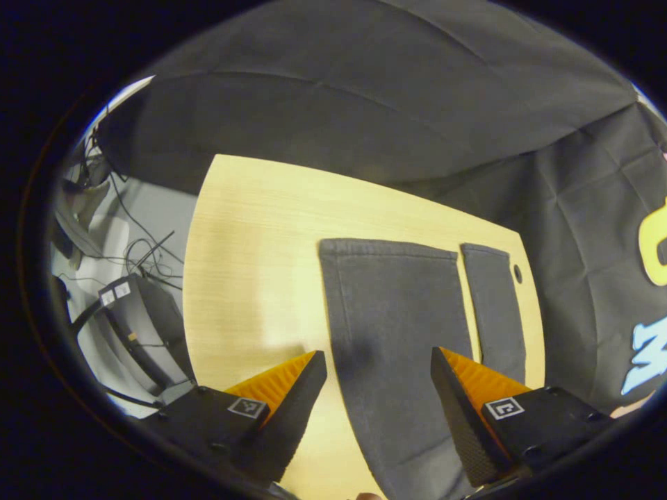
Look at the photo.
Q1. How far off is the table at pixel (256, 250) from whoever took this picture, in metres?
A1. About 0.214 metres.

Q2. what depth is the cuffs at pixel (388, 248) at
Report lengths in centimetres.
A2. The depth is 28.3 centimetres.

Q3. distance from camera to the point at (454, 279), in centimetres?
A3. 32.0 centimetres from the camera.

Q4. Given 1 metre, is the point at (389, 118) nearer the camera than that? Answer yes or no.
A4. yes

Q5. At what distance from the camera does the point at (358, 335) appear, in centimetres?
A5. 21.4 centimetres from the camera.

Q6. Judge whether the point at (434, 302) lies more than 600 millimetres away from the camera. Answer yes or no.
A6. no

